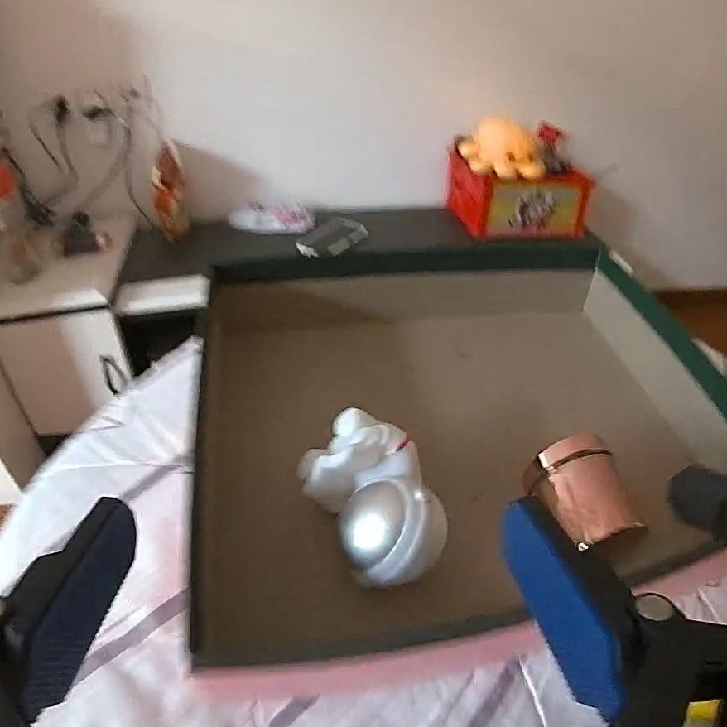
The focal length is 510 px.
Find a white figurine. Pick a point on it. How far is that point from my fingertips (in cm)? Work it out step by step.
Where the fingertips would meet: pixel (313, 495), depth: about 13.1 cm
White figurine: pixel (366, 477), depth: about 19.5 cm
Ahead = object depth - fingertip depth = 19.5 - 13.1 = 6.4 cm
Right of the fingertips: about 2.0 cm
Down from the fingertips: about 1.0 cm
Straight-line distance = sqrt(ahead^2 + right^2 + down^2) = sqrt(6.4^2 + 2.0^2 + 1.0^2) = 6.8 cm
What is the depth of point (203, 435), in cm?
20.6
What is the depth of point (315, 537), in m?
0.22
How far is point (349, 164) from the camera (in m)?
1.19
